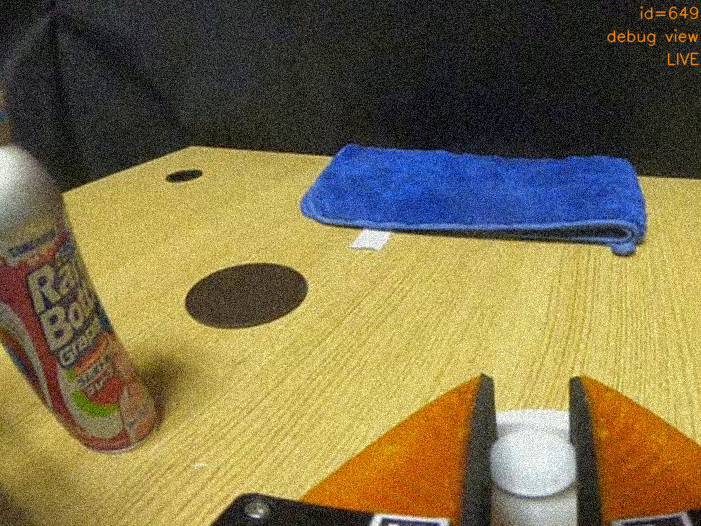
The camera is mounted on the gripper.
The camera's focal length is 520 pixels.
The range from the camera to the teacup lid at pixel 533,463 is eleven centimetres.
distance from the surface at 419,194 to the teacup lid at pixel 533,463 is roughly forty centimetres
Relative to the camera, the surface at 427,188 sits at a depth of forty-nine centimetres.
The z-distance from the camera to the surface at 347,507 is ten centimetres.
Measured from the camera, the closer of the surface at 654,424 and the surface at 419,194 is the surface at 654,424.
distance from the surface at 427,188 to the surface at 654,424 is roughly forty-one centimetres
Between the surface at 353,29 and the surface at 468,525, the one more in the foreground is the surface at 468,525.
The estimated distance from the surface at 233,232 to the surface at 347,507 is forty-four centimetres.
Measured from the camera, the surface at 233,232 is fifty-one centimetres away.
